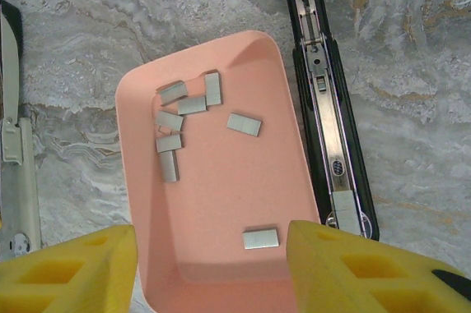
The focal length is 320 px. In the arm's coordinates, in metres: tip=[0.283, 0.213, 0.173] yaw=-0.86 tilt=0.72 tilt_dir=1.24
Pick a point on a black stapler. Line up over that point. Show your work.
Black stapler: pixel (323, 101)
Going straight down, the gripper lands at: (298, 196)
Error right in the picture ≈ 0.024 m
Error up in the picture ≈ 0.064 m
Picture right, in the arm's axes = (cos(yaw), sin(yaw)) = (cos(-0.86), sin(-0.86)) = (0.652, -0.758)
Picture up, in the arm's axes = (-sin(yaw), cos(yaw)) = (0.758, 0.652)
Move = error right × picture right + error up × picture up = 0.024 × (0.652, -0.758) + 0.064 × (0.758, 0.652) = (0.064, 0.024) m
Target = tip + move = (0.283, 0.213) + (0.064, 0.024) = (0.347, 0.237) m
Length of the move = √(0.064² + 0.024²) = 0.068 m
Already lined up (within 0.02 m)? 0.068 ≥ 0.02, so no
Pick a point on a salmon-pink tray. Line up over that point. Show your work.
Salmon-pink tray: pixel (224, 191)
Going straight down, the gripper lands at: (298, 196)
Error right in the picture ≈ -0.056 m
Error up in the picture ≈ 0.004 m
Picture right, in the arm's axes = (cos(yaw), sin(yaw)) = (cos(-0.86), sin(-0.86)) = (0.652, -0.758)
Picture up, in the arm's axes = (-sin(yaw), cos(yaw)) = (0.758, 0.652)
Move = error right × picture right + error up × picture up = -0.056 × (0.652, -0.758) + 0.004 × (0.758, 0.652) = (-0.033, 0.045) m
Target = tip + move = (0.283, 0.213) + (-0.033, 0.045) = (0.250, 0.258) m
Length of the move = √((-0.033)² + 0.045²) = 0.056 m
Already lined up (within 0.02 m)? 0.056 ≥ 0.02, so no
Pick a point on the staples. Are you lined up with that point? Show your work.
Staples: pixel (168, 120)
Going straight down, the gripper lands at: (298, 196)
Error right in the picture ≈ -0.103 m
Error up in the picture ≈ 0.063 m
Picture right, in the arm's axes = (cos(yaw), sin(yaw)) = (cos(-0.86), sin(-0.86)) = (0.652, -0.758)
Picture up, in the arm's axes = (-sin(yaw), cos(yaw)) = (0.758, 0.652)
Move = error right × picture right + error up × picture up = -0.103 × (0.652, -0.758) + 0.063 × (0.758, 0.652) = (-0.019, 0.119) m
Target = tip + move = (0.283, 0.213) + (-0.019, 0.119) = (0.264, 0.332) m
Length of the move = √((-0.019)² + 0.119²) = 0.121 m
Lined up (within 0.02 m)? 0.121 ≥ 0.02, so no
